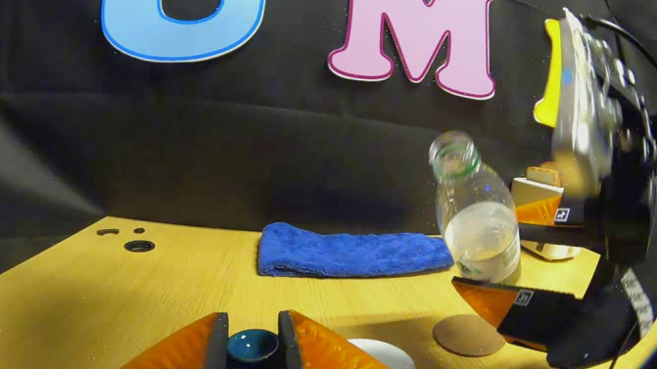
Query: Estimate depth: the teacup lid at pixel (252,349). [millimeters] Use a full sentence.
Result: The camera is separated from the teacup lid at pixel (252,349) by 112 millimetres.
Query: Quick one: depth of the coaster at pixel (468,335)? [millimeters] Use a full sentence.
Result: The coaster at pixel (468,335) is at a depth of 297 millimetres.
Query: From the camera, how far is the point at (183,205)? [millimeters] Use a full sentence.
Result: From where the picture was taken, the point at (183,205) is about 531 millimetres away.
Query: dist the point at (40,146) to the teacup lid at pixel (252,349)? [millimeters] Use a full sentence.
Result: From the point at (40,146) to the teacup lid at pixel (252,349) it is 602 millimetres.
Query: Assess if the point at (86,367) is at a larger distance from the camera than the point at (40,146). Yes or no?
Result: no
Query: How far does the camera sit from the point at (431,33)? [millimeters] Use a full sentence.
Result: The camera sees the point at (431,33) at a depth of 475 millimetres.
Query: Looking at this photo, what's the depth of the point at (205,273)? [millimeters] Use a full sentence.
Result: The distance from the camera to the point at (205,273) comes out to 398 millimetres.
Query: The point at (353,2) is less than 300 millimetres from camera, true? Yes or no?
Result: no
